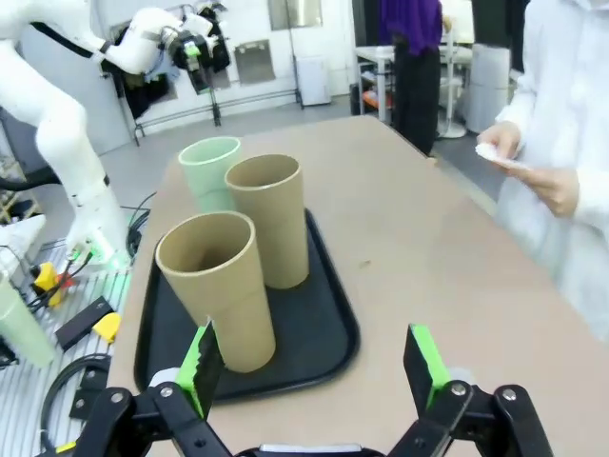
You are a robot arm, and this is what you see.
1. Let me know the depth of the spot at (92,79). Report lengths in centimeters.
approximately 313.2 cm
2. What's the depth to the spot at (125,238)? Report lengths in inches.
approximately 30.6 in
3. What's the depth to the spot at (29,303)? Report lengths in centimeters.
approximately 63.5 cm
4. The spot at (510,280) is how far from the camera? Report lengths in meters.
approximately 0.406 m
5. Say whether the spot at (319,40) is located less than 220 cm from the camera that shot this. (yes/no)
no
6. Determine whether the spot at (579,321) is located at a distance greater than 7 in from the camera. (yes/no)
yes
